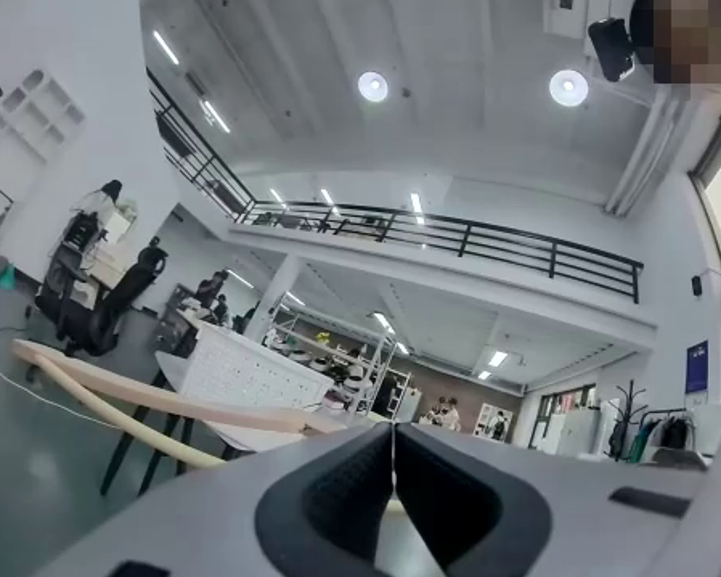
Find the depth of pixel 566,161. Use centimetres. Round it.
338
Find the depth of pixel 280,177. Use centimetres. Round it.
637
Find the depth of pixel 177,163. Use centimetres. Round it.
397
Find the depth of pixel 257,163. Use centimetres. Round it.
633
Find the depth of pixel 479,283. Use centimetres. Round it.
289
